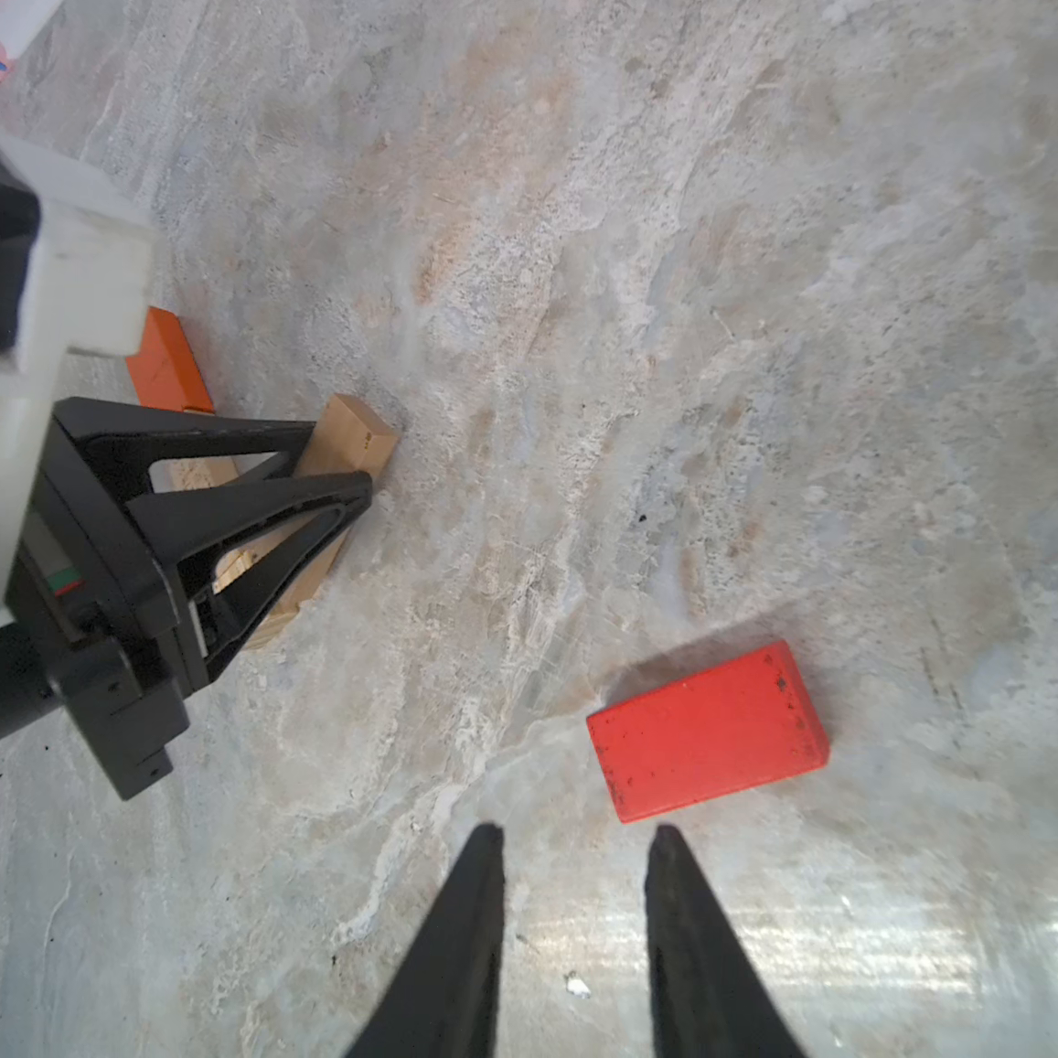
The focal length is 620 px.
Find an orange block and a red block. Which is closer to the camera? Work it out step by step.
Orange block: pixel (165, 369), depth ~ 29.1 cm
Red block: pixel (726, 732), depth ~ 16.5 cm
Depths: 16.5 < 29.1
Closer to the camera: red block
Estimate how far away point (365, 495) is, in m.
0.224
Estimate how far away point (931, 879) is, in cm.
15.5
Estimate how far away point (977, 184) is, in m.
0.156
